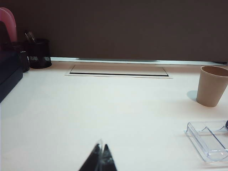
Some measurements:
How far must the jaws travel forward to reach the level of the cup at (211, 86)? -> 281 mm.
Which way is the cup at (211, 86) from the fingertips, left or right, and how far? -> Right: 236 mm.
